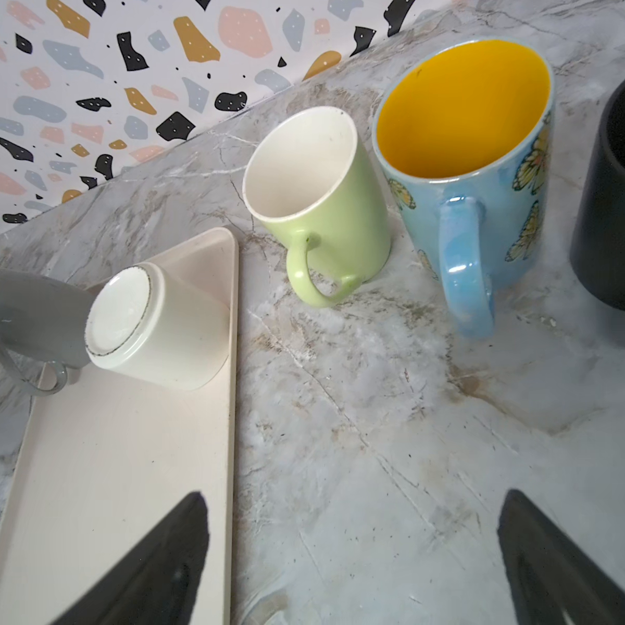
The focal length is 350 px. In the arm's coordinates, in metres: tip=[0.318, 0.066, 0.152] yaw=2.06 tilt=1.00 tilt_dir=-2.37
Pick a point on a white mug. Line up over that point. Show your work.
White mug: at (159, 326)
Going straight down, the gripper lands at: (448, 508)
Error right in the picture ~ -0.182 m
Error up in the picture ~ 0.107 m
Picture right, in the arm's axes = (cos(yaw), sin(yaw)) = (cos(2.06), sin(2.06)) = (-0.470, 0.883)
Picture up, in the arm's axes = (-sin(yaw), cos(yaw)) = (-0.883, -0.470)
Move = error right * picture right + error up * picture up = -0.182 * (-0.470, 0.883) + 0.107 * (-0.883, -0.470) = (-0.009, -0.211) m
Goal = tip + move = (0.318, 0.066) + (-0.009, -0.211) = (0.309, -0.145) m
Length of the move = sqrt((-0.009)**2 + (-0.211)**2) = 0.211 m
Lined up to begin with (within 0.02 m)? 0.211 >= 0.02, so no
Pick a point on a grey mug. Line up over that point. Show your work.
Grey mug: at (23, 311)
Going straight down, the gripper lands at: (448, 508)
Error right in the picture ~ -0.362 m
Error up in the picture ~ 0.150 m
Picture right, in the arm's axes = (cos(yaw), sin(yaw)) = (cos(2.06), sin(2.06)) = (-0.470, 0.883)
Picture up, in the arm's axes = (-sin(yaw), cos(yaw)) = (-0.883, -0.470)
Move = error right * picture right + error up * picture up = -0.362 * (-0.470, 0.883) + 0.150 * (-0.883, -0.470) = (0.038, -0.390) m
Goal = tip + move = (0.318, 0.066) + (0.038, -0.390) = (0.356, -0.324) m
Length of the move = sqrt(0.038**2 + (-0.390)**2) = 0.392 m
Lined up to begin with (within 0.02 m)? 0.392 >= 0.02, so no
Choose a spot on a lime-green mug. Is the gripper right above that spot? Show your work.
Lime-green mug: at (311, 187)
Going straight down, the gripper lands at: (448, 508)
Error right in the picture ~ -0.067 m
Error up in the picture ~ 0.199 m
Picture right, in the arm's axes = (cos(yaw), sin(yaw)) = (cos(2.06), sin(2.06)) = (-0.470, 0.883)
Picture up, in the arm's axes = (-sin(yaw), cos(yaw)) = (-0.883, -0.470)
Move = error right * picture right + error up * picture up = -0.067 * (-0.470, 0.883) + 0.199 * (-0.883, -0.470) = (-0.144, -0.153) m
Goal = tip + move = (0.318, 0.066) + (-0.144, -0.153) = (0.174, -0.087) m
Length of the move = sqrt((-0.144)**2 + (-0.153)**2) = 0.210 m
Lined up (within 0.02 m)? 0.210 >= 0.02, so no
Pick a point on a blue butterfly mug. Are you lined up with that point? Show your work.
Blue butterfly mug: at (464, 118)
Going straight down, the gripper lands at: (448, 508)
Error right in the picture ~ 0.046 m
Error up in the picture ~ 0.191 m
Picture right, in the arm's axes = (cos(yaw), sin(yaw)) = (cos(2.06), sin(2.06)) = (-0.470, 0.883)
Picture up, in the arm's axes = (-sin(yaw), cos(yaw)) = (-0.883, -0.470)
Move = error right * picture right + error up * picture up = 0.046 * (-0.470, 0.883) + 0.191 * (-0.883, -0.470) = (-0.190, -0.049) m
Goal = tip + move = (0.318, 0.066) + (-0.190, -0.049) = (0.128, 0.017) m
Length of the move = sqrt((-0.190)**2 + (-0.049)**2) = 0.196 m
Lined up (within 0.02 m)? 0.196 >= 0.02, so no
